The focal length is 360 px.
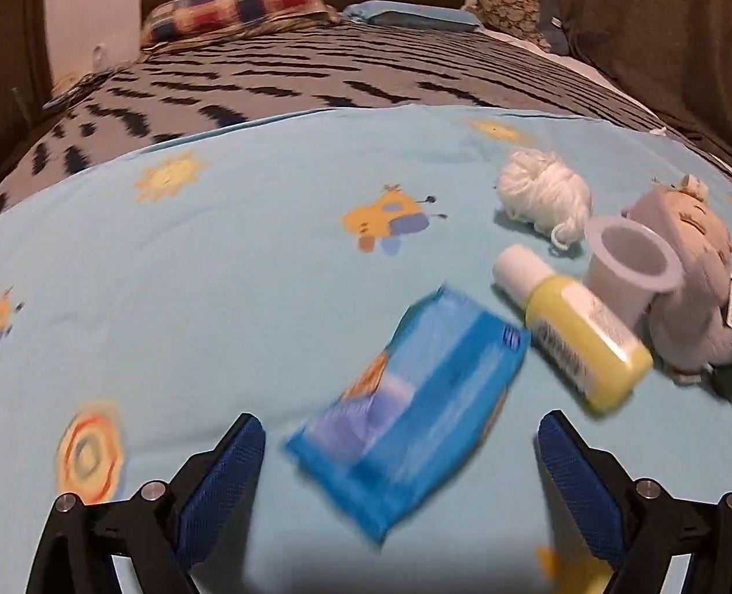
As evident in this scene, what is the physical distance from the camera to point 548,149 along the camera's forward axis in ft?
0.911

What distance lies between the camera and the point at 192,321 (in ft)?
0.475

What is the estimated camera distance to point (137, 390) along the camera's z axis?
12.0 cm

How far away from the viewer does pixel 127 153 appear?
28.1cm

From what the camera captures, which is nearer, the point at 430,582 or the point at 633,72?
the point at 430,582

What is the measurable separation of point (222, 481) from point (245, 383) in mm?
48

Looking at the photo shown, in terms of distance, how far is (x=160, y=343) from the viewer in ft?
0.447

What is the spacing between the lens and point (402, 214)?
0.644 feet

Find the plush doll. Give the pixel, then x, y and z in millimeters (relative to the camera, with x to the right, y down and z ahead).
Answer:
(694,281), at (130, -9, 97)

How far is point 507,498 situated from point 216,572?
0.097m

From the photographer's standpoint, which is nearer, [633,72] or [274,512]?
[274,512]

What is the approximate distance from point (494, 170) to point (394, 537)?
238 millimetres

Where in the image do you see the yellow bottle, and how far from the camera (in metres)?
(578, 330), 0.116 metres

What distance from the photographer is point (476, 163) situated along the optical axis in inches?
9.57

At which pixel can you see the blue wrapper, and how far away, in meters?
(412, 414), 0.102 meters

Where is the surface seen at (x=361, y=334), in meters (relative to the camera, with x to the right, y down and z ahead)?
(-0.002, 0.015, 0.141)

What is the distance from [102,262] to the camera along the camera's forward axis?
17.4 cm

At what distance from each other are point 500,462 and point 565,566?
45mm

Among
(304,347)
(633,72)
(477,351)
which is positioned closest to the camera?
(477,351)

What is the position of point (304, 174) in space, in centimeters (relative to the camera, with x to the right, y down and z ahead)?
(-4.3, -8.3, 22.9)
